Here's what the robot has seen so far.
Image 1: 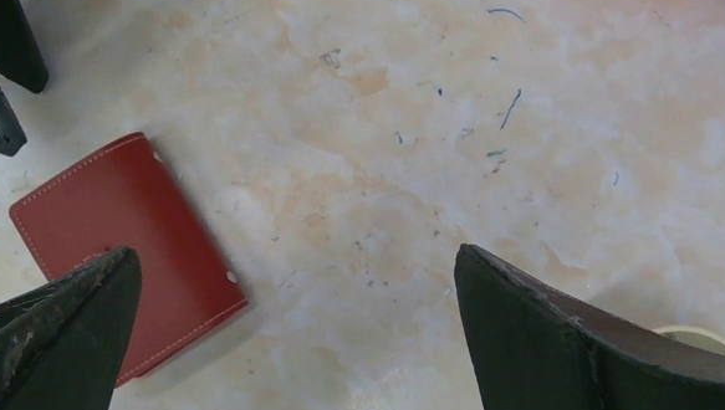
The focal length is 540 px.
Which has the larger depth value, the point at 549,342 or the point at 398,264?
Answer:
the point at 398,264
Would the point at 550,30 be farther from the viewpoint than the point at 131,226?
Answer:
yes
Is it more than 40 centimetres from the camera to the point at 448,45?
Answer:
no
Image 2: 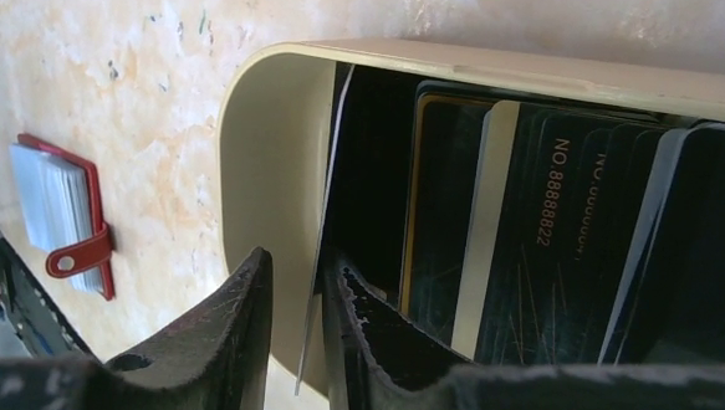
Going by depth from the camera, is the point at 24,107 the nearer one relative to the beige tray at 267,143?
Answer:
no
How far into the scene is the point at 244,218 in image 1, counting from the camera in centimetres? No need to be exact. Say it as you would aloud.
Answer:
twenty-eight centimetres
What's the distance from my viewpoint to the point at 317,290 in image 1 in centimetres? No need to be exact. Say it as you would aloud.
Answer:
twenty-eight centimetres
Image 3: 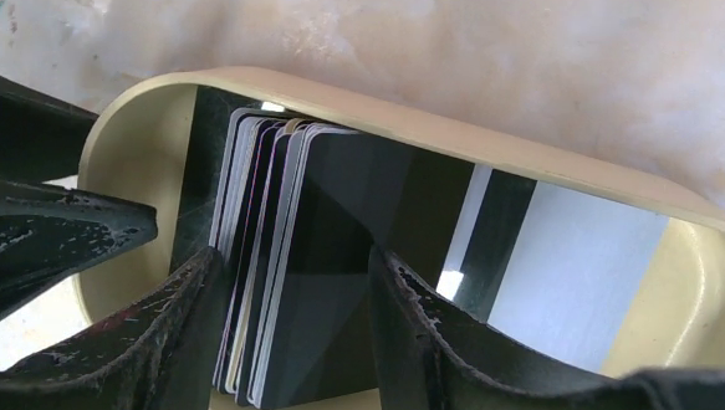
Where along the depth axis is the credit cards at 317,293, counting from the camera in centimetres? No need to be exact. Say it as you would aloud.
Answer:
fifteen centimetres
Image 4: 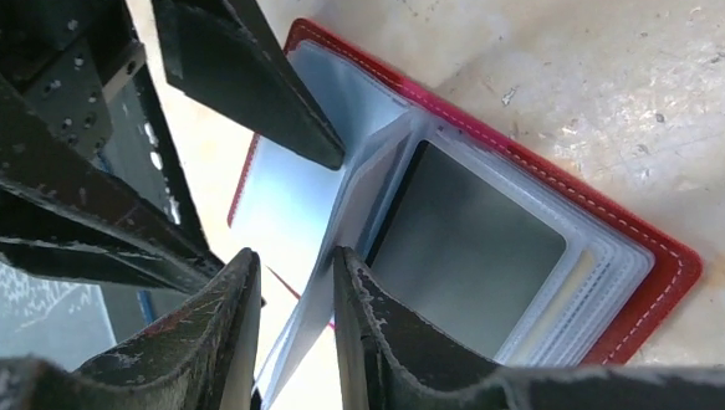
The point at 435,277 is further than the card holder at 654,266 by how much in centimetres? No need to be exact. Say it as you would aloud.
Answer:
three centimetres
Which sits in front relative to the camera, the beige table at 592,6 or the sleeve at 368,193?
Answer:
the beige table
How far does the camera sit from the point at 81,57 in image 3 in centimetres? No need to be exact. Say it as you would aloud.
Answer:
eighteen centimetres
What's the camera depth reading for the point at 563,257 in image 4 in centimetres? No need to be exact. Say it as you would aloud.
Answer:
fourteen centimetres
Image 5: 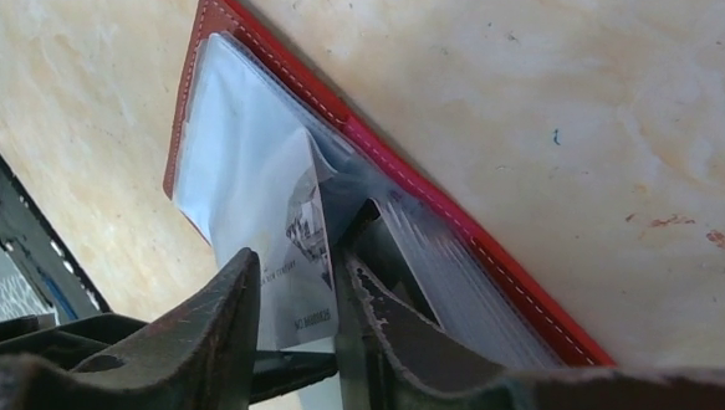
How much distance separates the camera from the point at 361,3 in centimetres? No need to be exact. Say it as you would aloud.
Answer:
thirteen centimetres
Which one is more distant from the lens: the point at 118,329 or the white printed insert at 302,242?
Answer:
the point at 118,329
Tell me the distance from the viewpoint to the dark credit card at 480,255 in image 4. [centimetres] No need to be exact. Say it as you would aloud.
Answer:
sixteen centimetres
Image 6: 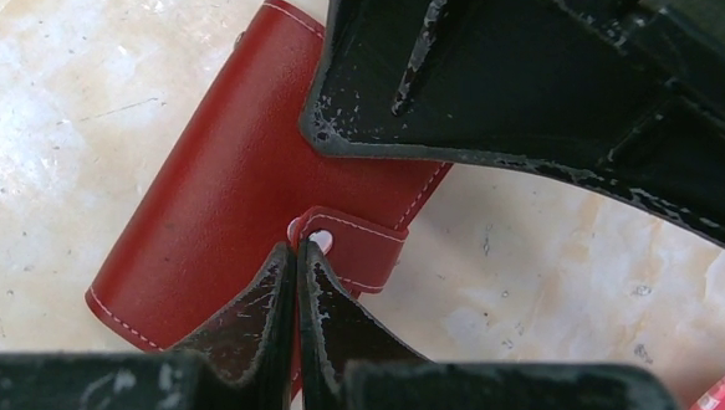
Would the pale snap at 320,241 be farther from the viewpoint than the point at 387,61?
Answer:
yes
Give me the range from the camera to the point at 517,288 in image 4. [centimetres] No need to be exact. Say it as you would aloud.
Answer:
fifteen centimetres
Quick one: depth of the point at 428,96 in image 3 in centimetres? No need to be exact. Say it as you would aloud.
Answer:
seventeen centimetres
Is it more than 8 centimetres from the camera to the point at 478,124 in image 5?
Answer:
yes
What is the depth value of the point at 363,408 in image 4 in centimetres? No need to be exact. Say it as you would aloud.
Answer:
eight centimetres
